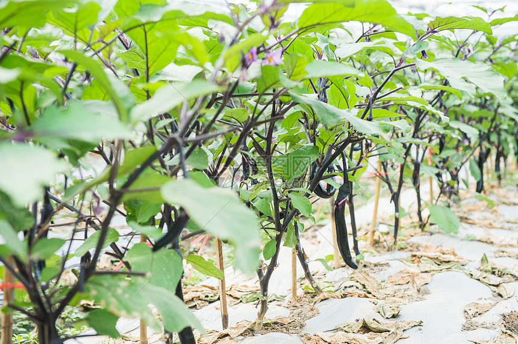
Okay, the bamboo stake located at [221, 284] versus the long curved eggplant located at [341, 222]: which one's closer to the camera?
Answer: The bamboo stake.
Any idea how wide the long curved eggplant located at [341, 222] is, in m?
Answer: About 0.029 m.
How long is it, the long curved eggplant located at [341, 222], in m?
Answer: About 0.294 m.
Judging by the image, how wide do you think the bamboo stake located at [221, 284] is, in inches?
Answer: About 0.5 in.
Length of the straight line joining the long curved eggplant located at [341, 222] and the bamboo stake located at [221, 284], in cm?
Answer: About 43.6 cm.
